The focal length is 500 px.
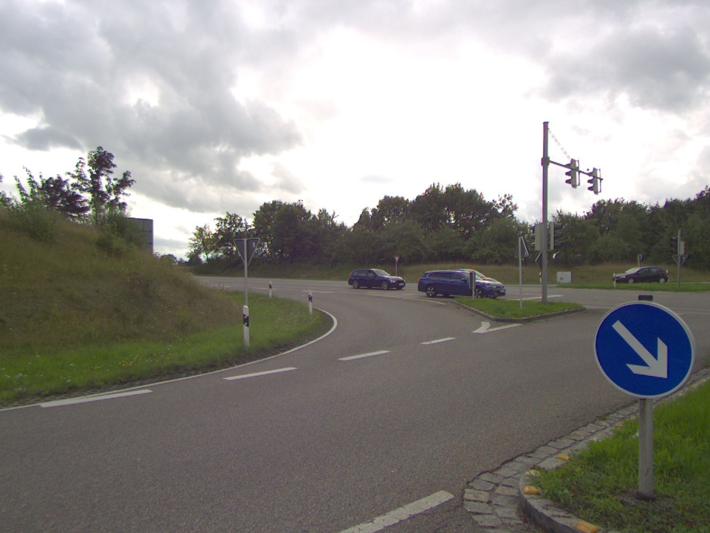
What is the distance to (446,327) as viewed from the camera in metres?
14.9

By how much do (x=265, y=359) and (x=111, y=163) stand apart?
2677cm

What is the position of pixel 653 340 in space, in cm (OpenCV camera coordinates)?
(188, 45, 333)

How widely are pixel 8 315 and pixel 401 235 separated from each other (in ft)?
180

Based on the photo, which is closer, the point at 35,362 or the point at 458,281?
the point at 35,362

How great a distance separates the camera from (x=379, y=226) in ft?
255

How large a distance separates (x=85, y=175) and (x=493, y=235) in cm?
4740

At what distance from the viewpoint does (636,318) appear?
11.2 feet

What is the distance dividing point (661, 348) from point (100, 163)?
110 ft

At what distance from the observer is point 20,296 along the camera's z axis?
38.5ft

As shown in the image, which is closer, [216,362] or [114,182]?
[216,362]

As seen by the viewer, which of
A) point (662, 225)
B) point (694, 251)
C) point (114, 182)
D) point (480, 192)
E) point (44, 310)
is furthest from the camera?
point (480, 192)

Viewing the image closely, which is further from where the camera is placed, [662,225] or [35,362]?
[662,225]

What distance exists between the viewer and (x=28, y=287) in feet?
40.1

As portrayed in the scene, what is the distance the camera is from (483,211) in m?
77.3

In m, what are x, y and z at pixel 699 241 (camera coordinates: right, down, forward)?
(38.03, -2.58, 59.18)

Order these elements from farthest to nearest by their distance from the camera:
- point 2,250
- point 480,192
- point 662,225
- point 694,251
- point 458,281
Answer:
point 480,192, point 662,225, point 694,251, point 458,281, point 2,250

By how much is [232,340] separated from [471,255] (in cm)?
5770

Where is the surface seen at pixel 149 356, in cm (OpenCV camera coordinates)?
(-421, 176, 980)

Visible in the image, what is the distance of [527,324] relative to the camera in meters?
15.4

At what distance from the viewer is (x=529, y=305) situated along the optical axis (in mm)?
18835

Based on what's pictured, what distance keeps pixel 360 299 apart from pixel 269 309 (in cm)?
555

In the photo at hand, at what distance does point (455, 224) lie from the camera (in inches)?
3068
